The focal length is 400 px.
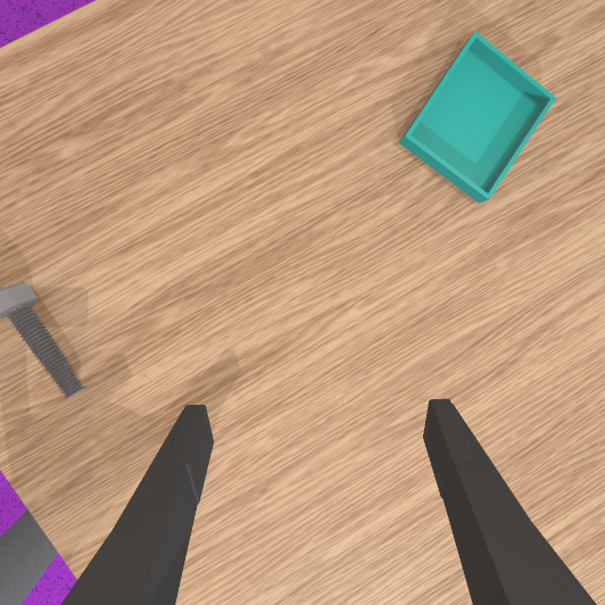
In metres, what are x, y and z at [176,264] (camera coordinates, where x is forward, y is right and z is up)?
(0.295, -0.091, 0.028)

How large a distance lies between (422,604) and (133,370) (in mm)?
300

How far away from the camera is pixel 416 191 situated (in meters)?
0.309

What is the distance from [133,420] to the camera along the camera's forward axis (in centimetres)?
30.0

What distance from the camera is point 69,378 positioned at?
0.911ft

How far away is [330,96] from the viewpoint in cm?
29.7

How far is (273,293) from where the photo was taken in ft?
0.996

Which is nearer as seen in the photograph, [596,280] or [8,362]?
[8,362]

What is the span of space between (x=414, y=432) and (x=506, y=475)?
8.9 cm

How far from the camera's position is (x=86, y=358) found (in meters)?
0.294

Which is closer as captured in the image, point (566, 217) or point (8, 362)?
point (8, 362)

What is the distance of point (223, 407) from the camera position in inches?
12.05

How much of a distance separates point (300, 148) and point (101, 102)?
142 mm

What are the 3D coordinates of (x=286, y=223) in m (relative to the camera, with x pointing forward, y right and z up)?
(0.301, -0.012, 0.059)

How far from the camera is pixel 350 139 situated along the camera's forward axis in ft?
0.988

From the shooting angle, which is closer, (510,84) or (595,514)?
(510,84)

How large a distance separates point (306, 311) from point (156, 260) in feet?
0.379
